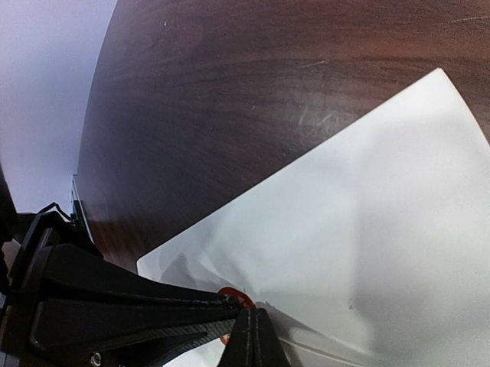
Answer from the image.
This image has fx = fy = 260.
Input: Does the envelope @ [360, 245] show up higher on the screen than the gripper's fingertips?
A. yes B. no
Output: A
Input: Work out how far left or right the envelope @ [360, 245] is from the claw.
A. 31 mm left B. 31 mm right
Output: B
